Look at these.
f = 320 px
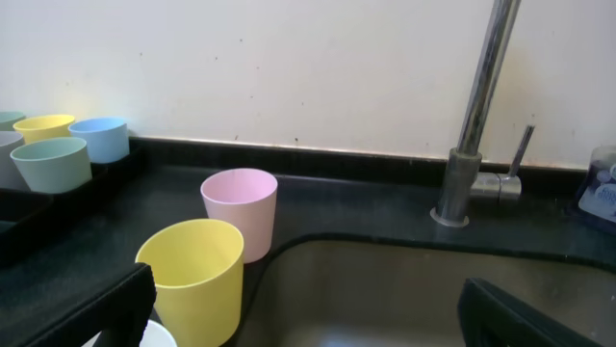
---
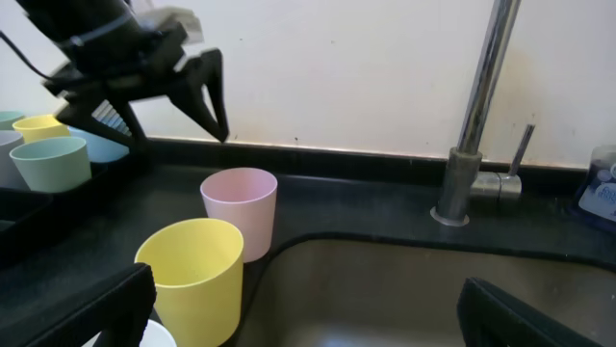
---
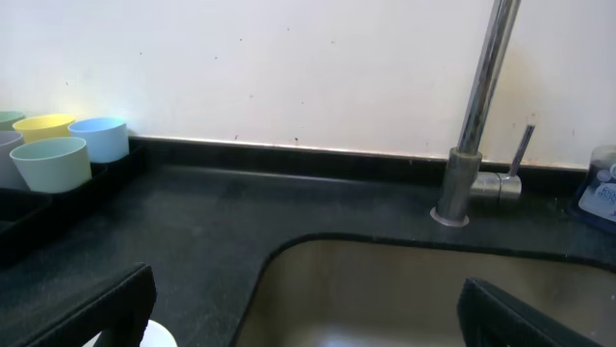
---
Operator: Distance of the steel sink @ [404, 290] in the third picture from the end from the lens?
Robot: ~0.314 m
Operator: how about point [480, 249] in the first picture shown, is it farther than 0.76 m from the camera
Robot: no
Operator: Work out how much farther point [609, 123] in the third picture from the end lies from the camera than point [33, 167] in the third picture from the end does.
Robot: ~0.060 m
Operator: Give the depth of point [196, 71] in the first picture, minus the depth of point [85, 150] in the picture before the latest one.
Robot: 0.070 m
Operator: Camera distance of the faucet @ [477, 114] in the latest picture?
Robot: ~0.340 m
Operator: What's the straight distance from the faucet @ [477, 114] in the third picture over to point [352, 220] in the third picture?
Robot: ~0.185 m
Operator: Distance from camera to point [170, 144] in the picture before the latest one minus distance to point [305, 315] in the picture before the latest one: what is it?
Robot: ~0.220 m
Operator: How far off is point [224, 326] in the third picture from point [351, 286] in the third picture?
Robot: ~0.126 m
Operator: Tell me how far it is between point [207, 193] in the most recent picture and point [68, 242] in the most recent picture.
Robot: ~0.168 m
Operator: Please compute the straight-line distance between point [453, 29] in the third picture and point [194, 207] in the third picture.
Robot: ~0.406 m
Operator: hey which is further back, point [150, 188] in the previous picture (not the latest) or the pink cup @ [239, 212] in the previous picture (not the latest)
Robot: point [150, 188] in the previous picture (not the latest)
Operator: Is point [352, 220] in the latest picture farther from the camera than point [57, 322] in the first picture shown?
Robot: yes
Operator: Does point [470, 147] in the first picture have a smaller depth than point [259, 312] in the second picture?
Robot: no
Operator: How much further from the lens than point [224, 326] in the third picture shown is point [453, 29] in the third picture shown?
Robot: ~0.134 m
